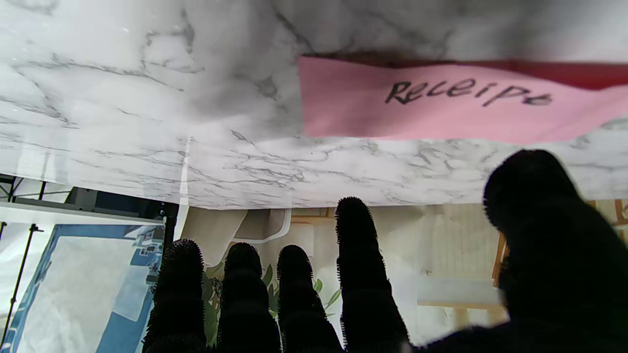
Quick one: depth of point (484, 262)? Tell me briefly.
Around 518 mm.

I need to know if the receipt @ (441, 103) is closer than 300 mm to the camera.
yes

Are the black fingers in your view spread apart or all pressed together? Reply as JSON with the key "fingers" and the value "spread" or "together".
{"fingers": "spread"}

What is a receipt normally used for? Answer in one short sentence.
It serves as proof that something was paid for or received.

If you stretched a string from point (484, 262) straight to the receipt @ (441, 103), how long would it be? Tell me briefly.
Best guess: 514 mm.

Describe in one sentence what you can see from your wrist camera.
Black gripper fingers are held near a white marble-patterned surface with a pink paper strip on it that has handwriting in dark ink, and a room with a plant and some furniture is in the background.

